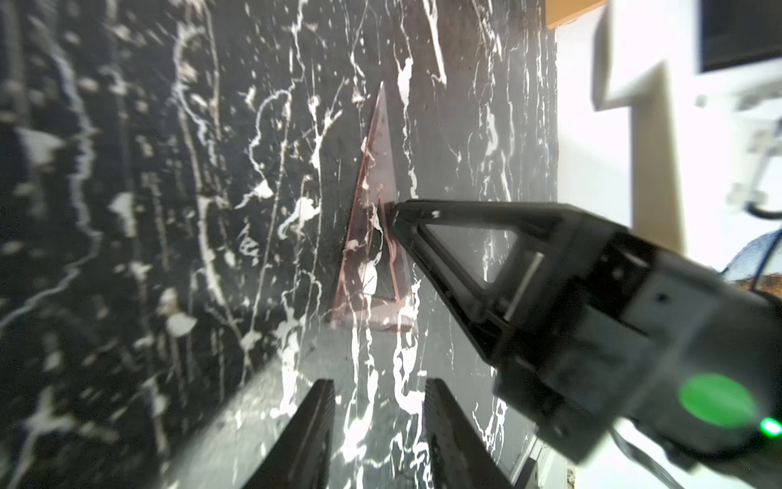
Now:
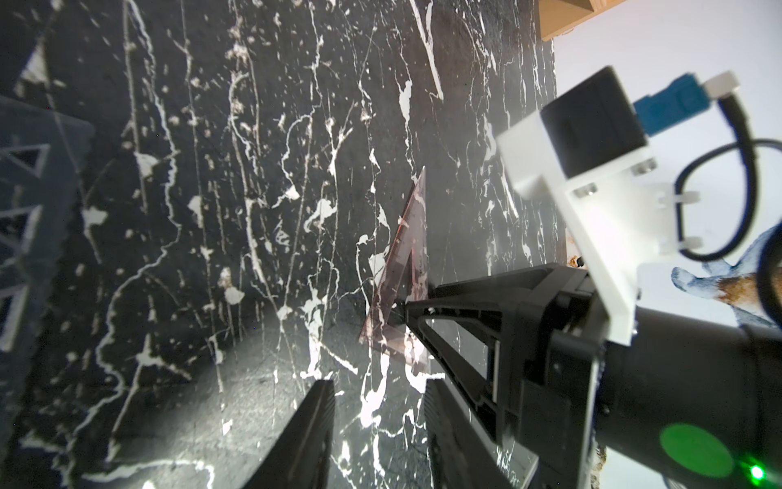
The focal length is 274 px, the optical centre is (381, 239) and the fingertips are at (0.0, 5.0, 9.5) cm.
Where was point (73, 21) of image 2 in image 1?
out of view
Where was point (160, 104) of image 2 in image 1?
[64, 59]
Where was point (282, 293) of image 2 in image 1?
[248, 316]
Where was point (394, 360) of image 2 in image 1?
[383, 381]
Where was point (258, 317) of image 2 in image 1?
[215, 349]
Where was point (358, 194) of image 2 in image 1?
[347, 191]
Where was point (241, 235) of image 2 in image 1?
[191, 245]
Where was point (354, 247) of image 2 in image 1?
[340, 256]
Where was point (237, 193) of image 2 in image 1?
[186, 189]
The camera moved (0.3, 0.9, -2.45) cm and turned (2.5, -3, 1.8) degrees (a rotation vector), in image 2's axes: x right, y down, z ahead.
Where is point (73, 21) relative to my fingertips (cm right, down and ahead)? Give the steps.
In image 1: out of view, so can't triangulate
Depth by eye: about 8.3 cm
Right of the camera: about -9.4 cm
Down from the camera: about -6.3 cm
Offset = (right, down, depth) - fingertips = (-9.4, -6.3, 8.3) - (0.0, 5.0, 9.5) = (-9.4, -11.3, -1.2) cm
Is that point where the fingertips would close? no
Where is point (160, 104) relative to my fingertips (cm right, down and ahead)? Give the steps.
In image 1: (64, 59)
Lens distortion: small
Corrected for the turn = (64, 59) rotated by (-2.5, 3, -1.8) degrees = (98, 94)
Shift in x = 98 - 160 = -62 px
Pixels from centre = 98 - 381 = -283 px
Depth = (focal length * move right - pixels from centre * move ahead) / shift = (274 * 0.3 - (-283) * (-2.45)) / (-62) = (82.2 - 693.35) / (-62) = -611.15 / (-62) = 9.9 cm
Right of the camera: about -8.0 cm
Down from the camera: about -4.6 cm
Offset = (right, down, depth) - fingertips = (-8.0, -4.6, 9.9) - (0.0, 5.0, 9.5) = (-8.0, -9.6, 0.4) cm
Is that point where the fingertips would close? no
